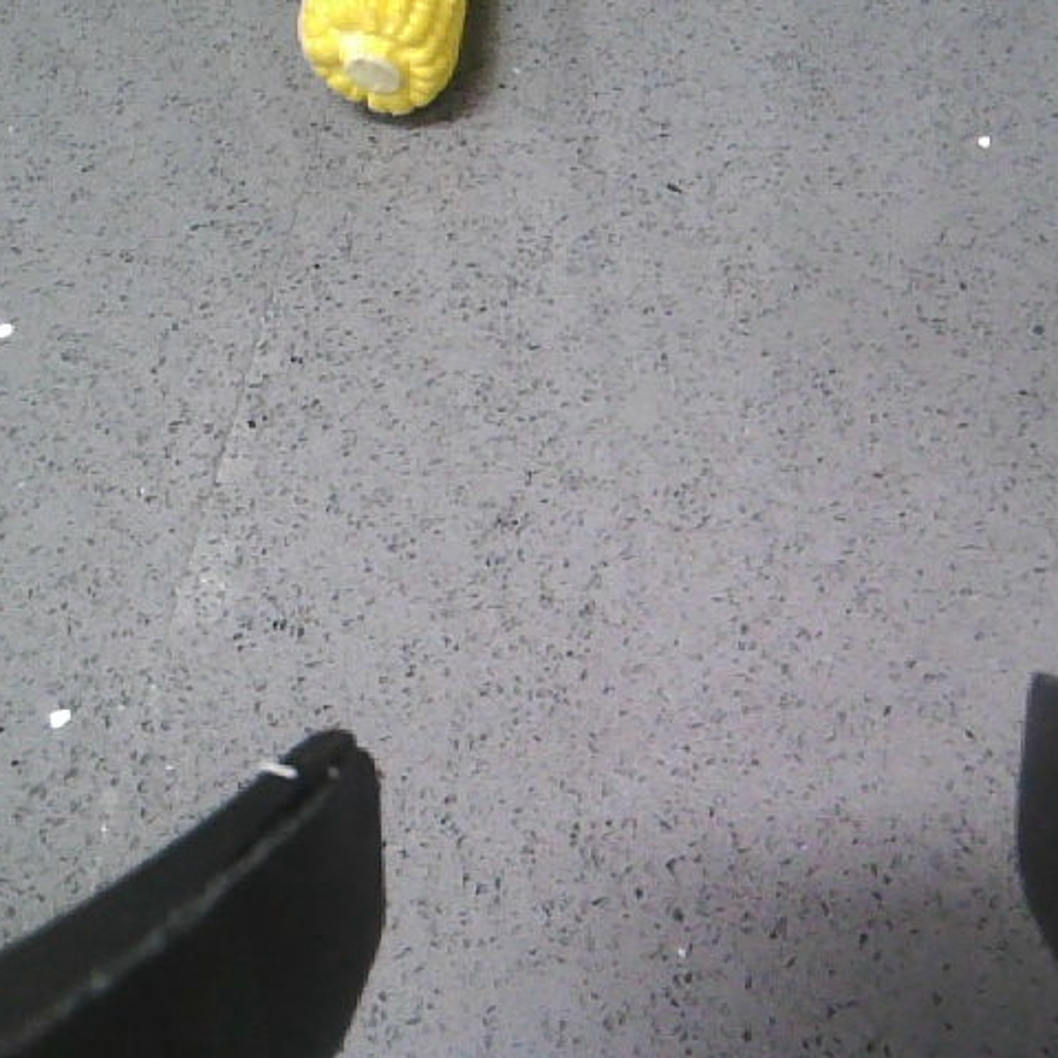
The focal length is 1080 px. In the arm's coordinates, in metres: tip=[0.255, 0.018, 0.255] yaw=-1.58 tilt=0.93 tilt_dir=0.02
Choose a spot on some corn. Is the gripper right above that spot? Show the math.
Corn: at (386, 54)
Going straight down, the gripper lands at: (737, 1008)
Offset right in the image ≈ -0.102 m
Offset up in the image ≈ 0.276 m
Image right, in the arm's axes = (cos(yaw), sin(yaw)) = (cos(-1.58), sin(-1.58)) = (-0.009, -1.000)
Image up, in the arm's axes = (-sin(yaw), cos(yaw)) = (1.000, -0.009)
Move = offset right * image right + offset up * image up = -0.102 * (-0.009, -1.000) + 0.276 * (1.000, -0.009) = (0.277, 0.100) m
New position = tip + move = (0.255, 0.018) + (0.277, 0.100) = (0.532, 0.118) m
Distance to move = sqrt(0.277^2 + 0.100^2) = 0.294 m
Lined up (within 0.02 m)? 0.294 >= 0.02, so no
